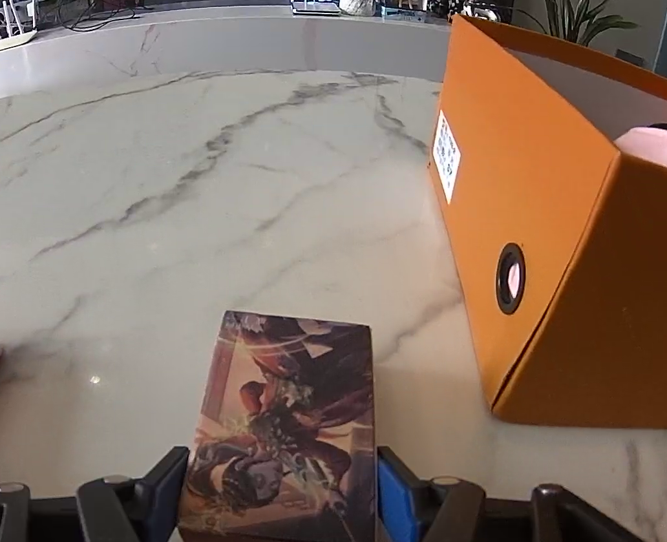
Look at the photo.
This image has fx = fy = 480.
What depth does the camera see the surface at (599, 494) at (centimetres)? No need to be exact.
16 cm
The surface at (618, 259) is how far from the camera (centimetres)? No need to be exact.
12 cm
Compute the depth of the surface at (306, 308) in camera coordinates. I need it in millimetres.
220 mm
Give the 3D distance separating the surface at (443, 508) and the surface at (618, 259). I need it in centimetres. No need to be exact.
9 cm
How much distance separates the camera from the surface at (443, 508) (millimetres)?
83 mm
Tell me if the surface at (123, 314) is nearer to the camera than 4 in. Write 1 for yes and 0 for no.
0
